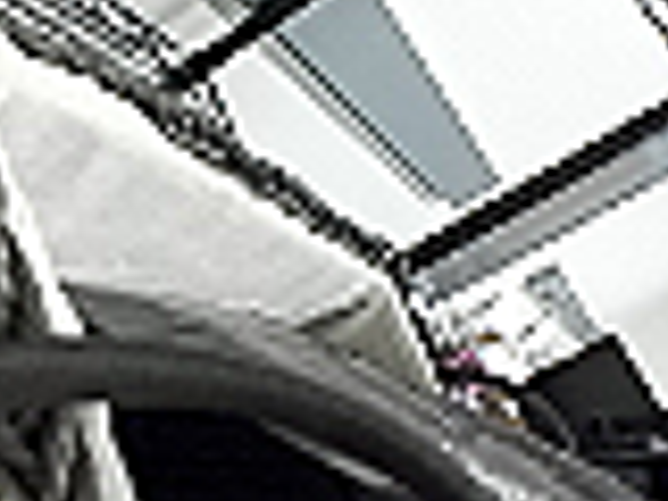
Okay, the point at (288, 62) versus the point at (463, 96): which one's closer to the camera?
point at (288, 62)

What's the z-distance of the point at (605, 29) from the camera? Answer in m.
1.20

At what distance from the camera does the point at (513, 45) appear? Answer in m.
1.13

is the point at (488, 112) closer than 3 m to the camera
yes

Tell me if the point at (371, 112) is nearer to the camera than 0.7 m.
no

Let me know the depth of the point at (622, 20). Answer in m.
1.20

I'd like to know the distance between the point at (371, 112) and the point at (288, 62). Answer in m.
0.19

